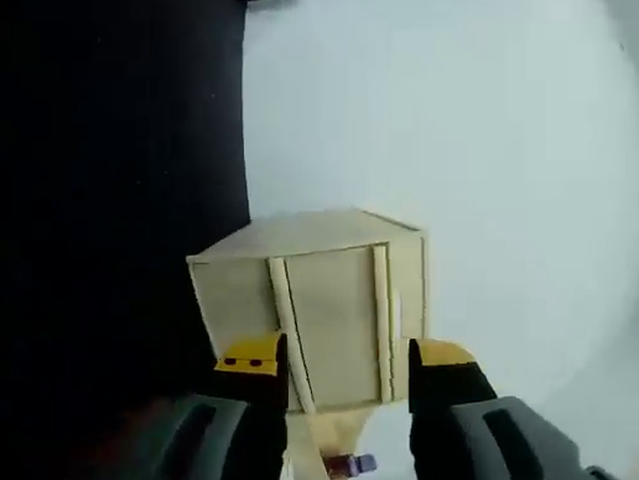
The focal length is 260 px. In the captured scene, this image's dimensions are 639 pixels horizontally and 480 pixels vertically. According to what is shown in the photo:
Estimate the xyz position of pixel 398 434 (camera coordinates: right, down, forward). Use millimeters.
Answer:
(155, 438, 445)

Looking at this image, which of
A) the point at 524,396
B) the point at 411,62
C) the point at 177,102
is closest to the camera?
the point at 177,102

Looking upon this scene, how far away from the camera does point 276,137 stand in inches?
13.08

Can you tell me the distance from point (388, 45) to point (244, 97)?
0.757 ft

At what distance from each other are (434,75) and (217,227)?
0.37 m

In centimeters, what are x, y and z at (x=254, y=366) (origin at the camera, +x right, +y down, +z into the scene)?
(-2.4, 4.5, 8.4)

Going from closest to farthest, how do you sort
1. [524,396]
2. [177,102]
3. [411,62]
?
[177,102] → [411,62] → [524,396]

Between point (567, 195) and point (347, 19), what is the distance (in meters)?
0.56

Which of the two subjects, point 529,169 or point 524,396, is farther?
point 524,396

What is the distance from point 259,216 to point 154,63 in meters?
0.26

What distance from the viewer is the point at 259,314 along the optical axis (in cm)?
15.1

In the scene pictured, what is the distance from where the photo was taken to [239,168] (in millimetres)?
308

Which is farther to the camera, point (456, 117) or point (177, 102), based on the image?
point (456, 117)

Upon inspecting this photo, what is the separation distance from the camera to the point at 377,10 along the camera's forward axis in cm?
29.5

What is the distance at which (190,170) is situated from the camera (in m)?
0.16

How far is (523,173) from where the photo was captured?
35.3 cm

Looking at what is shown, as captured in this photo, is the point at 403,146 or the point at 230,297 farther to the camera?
the point at 403,146

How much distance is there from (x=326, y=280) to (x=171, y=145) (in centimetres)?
12.3

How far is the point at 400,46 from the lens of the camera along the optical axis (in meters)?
0.31

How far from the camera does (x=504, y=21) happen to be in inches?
11.64

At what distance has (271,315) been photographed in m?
0.15

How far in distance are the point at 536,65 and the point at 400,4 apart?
33.2 centimetres

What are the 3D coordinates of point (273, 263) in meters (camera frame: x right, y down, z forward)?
(-0.026, 0.013, 0.143)
